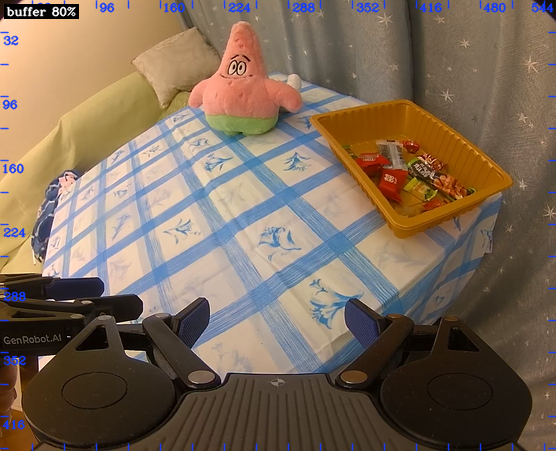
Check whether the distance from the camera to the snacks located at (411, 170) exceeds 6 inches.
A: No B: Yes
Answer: B
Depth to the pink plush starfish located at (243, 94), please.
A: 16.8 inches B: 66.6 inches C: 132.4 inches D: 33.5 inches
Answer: A
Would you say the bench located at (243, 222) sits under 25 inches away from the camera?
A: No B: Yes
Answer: B
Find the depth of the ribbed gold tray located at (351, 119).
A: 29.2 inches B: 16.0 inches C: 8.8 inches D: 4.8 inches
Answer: B
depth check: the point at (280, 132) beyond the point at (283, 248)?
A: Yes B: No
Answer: A
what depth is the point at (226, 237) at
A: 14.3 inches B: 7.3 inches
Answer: A
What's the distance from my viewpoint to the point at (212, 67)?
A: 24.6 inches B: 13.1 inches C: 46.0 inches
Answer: C
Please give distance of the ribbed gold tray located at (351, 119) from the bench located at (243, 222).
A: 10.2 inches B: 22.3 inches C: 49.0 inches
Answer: A
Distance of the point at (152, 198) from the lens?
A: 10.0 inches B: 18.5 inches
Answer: B
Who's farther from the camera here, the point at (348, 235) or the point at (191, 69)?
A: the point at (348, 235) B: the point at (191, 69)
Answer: B
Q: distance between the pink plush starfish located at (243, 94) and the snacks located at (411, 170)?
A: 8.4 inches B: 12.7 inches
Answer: B
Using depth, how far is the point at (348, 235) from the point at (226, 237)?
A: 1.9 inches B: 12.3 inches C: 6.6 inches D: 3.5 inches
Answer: C
